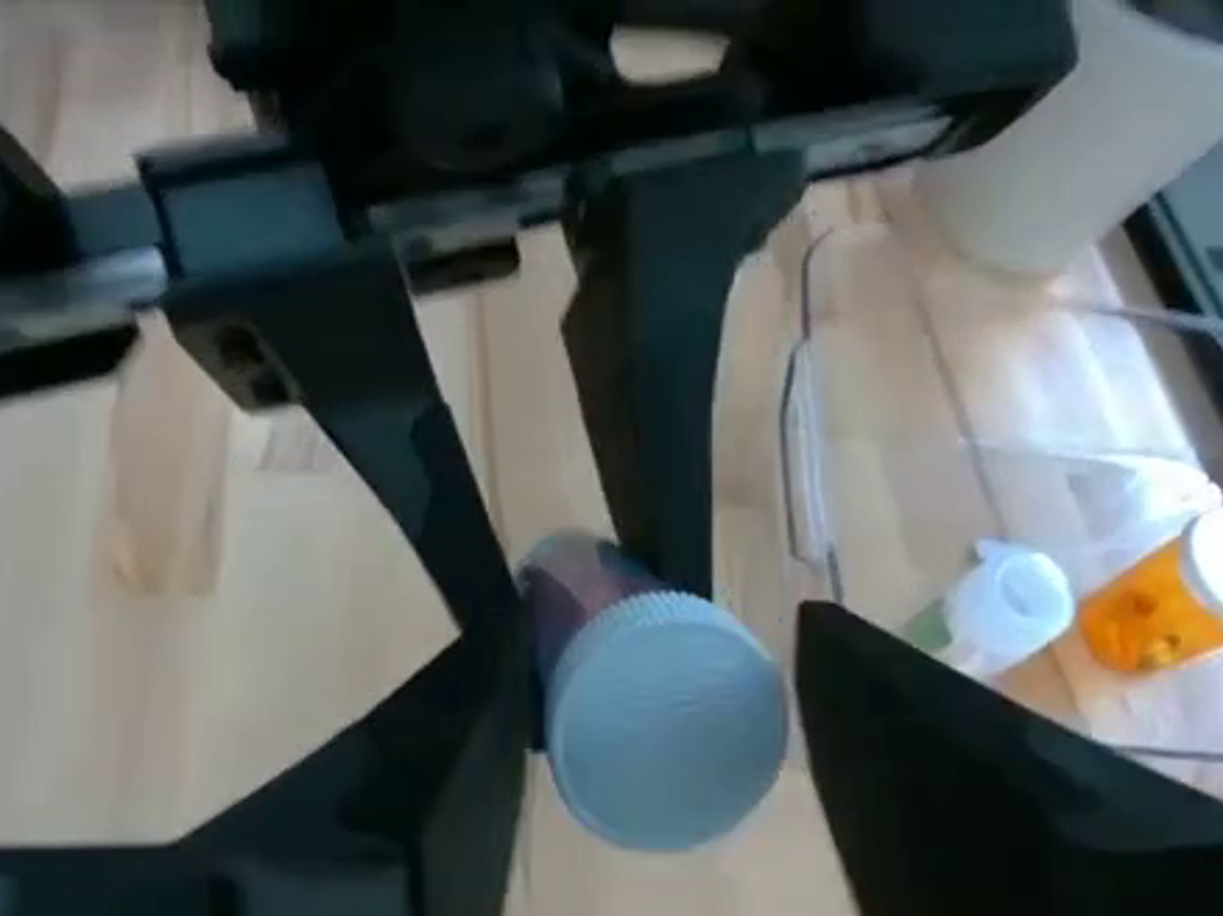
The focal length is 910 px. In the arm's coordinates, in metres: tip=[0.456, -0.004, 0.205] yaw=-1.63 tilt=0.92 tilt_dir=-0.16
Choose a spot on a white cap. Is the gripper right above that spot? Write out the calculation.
White cap: at (665, 688)
Where the gripper would land: (680, 650)
Error right in the image ≈ -0.004 m
Error up in the image ≈ -0.008 m
Image right, in the arm's axes = (cos(yaw), sin(yaw)) = (cos(-1.63), sin(-1.63)) = (-0.059, -0.998)
Image up, in the arm's axes = (-sin(yaw), cos(yaw)) = (0.998, -0.059)
Move = error right × image right + error up × image up = -0.004 × (-0.059, -0.998) + (-0.008) × (0.998, -0.059) = (-0.008, 0.004) m
Goal = tip + move = (0.456, -0.004) + (-0.008, 0.004) = (0.448, 0.000) m
Distance to move = √((-0.008)² + 0.004²) = 0.009 m
Lined up (within 0.02 m)? 0.009 < 0.02, so yes
